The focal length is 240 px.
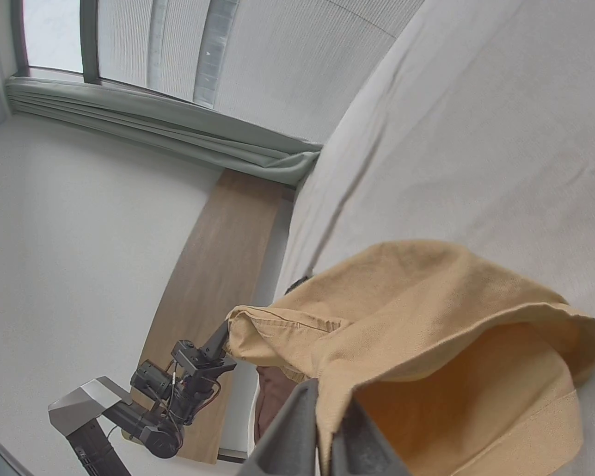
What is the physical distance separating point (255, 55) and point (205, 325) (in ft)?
4.18

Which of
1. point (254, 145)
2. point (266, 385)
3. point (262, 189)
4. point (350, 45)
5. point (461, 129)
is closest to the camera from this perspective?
point (461, 129)

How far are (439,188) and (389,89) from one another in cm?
50.0

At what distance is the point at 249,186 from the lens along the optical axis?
1.44 meters

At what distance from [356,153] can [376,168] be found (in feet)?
0.66

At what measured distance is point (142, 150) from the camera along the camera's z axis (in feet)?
4.56

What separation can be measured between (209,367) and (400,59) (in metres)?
0.94

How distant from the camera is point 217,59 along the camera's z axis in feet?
3.46

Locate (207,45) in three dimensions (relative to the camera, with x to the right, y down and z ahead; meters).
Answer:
(-0.470, -0.973, 0.999)

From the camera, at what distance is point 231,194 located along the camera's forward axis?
136.8 centimetres

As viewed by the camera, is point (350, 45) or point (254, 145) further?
point (254, 145)

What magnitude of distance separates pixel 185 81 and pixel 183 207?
2.343 feet

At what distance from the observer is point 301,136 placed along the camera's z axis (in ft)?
4.29

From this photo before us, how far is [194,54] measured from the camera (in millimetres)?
1041

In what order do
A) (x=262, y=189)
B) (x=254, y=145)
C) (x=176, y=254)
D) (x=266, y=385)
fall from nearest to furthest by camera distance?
(x=266, y=385)
(x=176, y=254)
(x=254, y=145)
(x=262, y=189)

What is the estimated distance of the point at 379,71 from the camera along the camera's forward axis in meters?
0.79

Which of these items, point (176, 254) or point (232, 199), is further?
point (232, 199)

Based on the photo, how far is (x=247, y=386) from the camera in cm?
90.3

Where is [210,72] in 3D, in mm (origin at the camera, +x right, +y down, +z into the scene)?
(-478, -877, 1112)

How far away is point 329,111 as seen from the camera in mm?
1172

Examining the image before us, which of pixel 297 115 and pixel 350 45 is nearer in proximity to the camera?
pixel 350 45

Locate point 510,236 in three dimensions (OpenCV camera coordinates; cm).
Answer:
(19.8, -0.5, 17.3)

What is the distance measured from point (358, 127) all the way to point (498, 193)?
2.218ft
